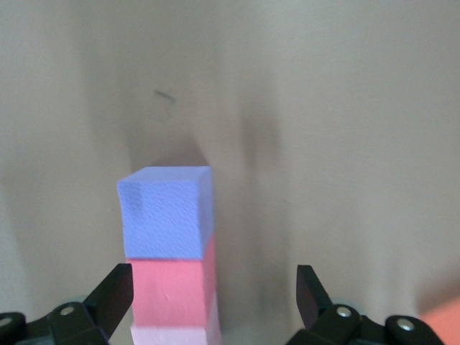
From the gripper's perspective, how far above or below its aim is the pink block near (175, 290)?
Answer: down by 3.1 cm
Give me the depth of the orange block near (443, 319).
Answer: approx. 26.3 cm
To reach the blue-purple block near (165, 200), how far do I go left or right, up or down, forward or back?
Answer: left by 3.7 cm; up by 4.1 cm; forward by 3.7 cm
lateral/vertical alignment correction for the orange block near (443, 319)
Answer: right by 21.1 cm; down by 8.3 cm
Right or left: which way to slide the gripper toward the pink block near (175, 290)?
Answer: left
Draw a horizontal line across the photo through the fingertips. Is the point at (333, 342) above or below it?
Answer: below
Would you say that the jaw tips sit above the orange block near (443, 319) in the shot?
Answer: yes
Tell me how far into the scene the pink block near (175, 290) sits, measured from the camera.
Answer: approx. 21.5 cm
